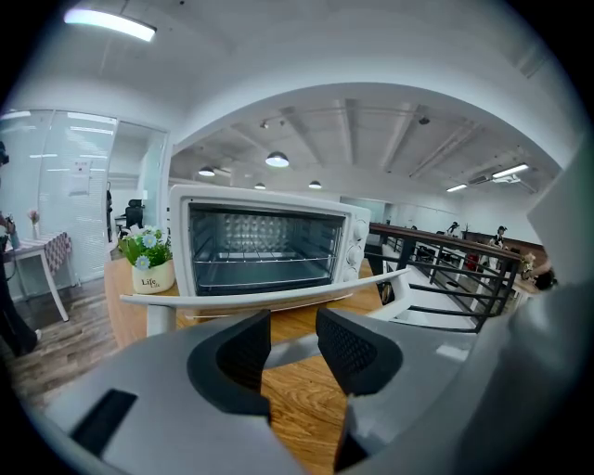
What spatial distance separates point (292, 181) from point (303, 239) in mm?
5944

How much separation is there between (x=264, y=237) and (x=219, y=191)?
308mm

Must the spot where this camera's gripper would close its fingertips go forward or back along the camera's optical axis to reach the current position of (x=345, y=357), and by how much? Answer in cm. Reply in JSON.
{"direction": "back", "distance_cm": 4.1}

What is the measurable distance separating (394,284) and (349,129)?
4203mm

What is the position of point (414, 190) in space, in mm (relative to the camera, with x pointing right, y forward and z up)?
(4408, 4249, 1791)

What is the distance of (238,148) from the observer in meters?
4.07

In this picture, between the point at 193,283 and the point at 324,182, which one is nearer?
the point at 193,283

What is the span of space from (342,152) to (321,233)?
16.213ft

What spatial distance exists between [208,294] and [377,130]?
4421 mm

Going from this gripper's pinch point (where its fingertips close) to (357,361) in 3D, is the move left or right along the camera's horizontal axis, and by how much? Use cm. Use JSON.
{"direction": "right", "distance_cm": 2.5}

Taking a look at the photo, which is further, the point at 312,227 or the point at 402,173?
the point at 402,173

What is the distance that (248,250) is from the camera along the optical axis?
480 millimetres

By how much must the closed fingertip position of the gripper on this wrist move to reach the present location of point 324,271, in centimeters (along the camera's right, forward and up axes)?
(6.3, 25.3, -3.6)

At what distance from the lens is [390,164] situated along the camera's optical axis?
4.07 metres

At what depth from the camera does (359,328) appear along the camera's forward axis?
6.7 centimetres

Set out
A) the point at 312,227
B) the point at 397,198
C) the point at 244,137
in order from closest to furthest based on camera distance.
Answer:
the point at 312,227, the point at 244,137, the point at 397,198

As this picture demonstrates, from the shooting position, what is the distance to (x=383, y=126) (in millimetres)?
2571

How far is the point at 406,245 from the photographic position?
816mm

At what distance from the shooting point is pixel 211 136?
3.17 m

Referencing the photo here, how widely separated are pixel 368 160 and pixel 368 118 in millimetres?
2038

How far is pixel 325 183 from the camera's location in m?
5.52

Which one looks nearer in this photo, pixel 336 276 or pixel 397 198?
pixel 336 276

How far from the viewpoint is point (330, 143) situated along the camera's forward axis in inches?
148.98

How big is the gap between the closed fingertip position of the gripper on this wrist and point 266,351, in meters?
0.05

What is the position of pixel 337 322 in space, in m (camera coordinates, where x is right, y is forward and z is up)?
(0.026, 0.082, -0.056)

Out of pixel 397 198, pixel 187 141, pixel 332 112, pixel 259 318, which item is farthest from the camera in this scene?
pixel 397 198

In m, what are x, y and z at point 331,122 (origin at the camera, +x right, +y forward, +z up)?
(0.850, 2.875, 2.887)
